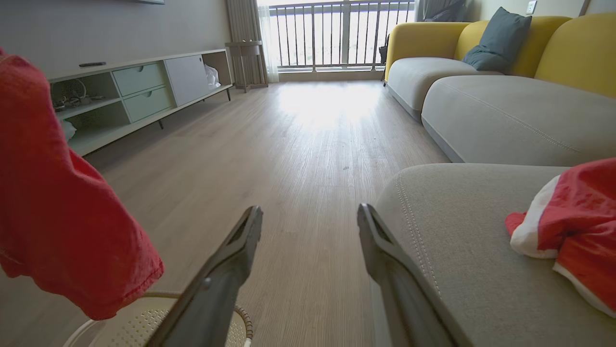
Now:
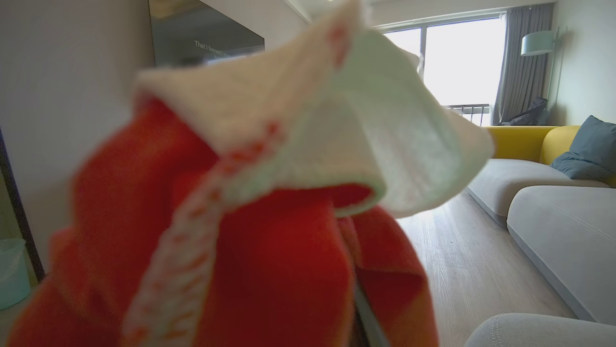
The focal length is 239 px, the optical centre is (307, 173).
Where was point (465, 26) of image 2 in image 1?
out of view
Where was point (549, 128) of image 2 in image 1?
[465, 24]
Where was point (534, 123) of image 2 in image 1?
[453, 19]
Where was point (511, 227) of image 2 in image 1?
[425, 118]
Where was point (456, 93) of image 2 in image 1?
out of view
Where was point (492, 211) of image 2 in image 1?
[409, 107]
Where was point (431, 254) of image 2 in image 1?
[357, 150]
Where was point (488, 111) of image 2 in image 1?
[413, 6]
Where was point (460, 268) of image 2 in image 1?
[381, 157]
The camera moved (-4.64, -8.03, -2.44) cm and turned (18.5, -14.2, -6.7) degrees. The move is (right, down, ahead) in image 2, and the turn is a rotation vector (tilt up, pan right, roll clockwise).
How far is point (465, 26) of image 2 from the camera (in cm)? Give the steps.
Same point in image 1: out of view, so can't triangulate
Estimated depth ≈ 286.8 cm
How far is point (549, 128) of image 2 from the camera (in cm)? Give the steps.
Same point in image 1: (465, 24)
Lens distortion: too large to triangulate
Estimated depth ≈ 196.2 cm
